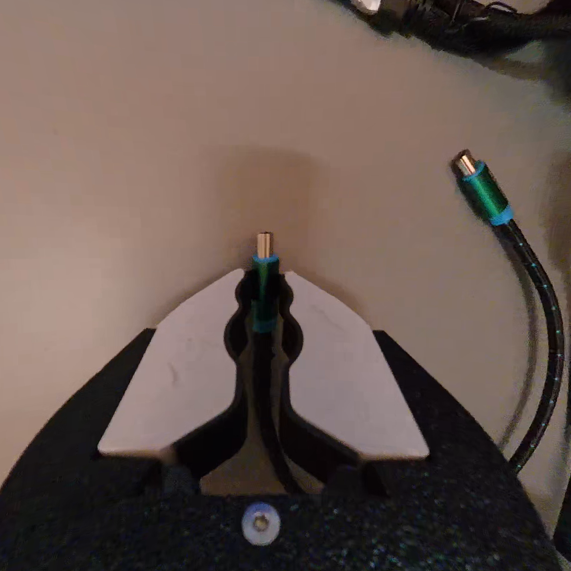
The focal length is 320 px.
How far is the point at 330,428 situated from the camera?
6.6 centimetres

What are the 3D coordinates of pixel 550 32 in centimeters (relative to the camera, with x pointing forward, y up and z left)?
(15.4, 10.8, -11.2)

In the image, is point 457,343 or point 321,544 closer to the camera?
point 321,544

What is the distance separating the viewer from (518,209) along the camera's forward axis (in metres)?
0.205

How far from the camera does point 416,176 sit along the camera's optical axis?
17.9 cm

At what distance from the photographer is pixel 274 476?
0.532ft

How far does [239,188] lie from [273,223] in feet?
0.071

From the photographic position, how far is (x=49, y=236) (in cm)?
12.1

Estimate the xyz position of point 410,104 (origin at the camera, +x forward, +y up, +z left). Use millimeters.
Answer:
(173, 91, -62)

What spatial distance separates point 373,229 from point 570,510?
371mm

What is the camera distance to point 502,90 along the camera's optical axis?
0.632 feet

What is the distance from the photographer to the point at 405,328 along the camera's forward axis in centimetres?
18.5

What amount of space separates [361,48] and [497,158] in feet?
0.326

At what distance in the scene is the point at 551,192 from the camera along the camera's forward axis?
0.214m

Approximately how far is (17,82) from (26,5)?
2.6cm

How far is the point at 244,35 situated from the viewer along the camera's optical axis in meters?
0.142

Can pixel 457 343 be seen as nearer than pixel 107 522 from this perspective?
No

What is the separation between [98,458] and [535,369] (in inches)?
10.35

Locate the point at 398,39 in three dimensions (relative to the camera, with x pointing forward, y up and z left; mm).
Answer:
(168, 118, -54)

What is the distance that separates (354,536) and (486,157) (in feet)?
0.685
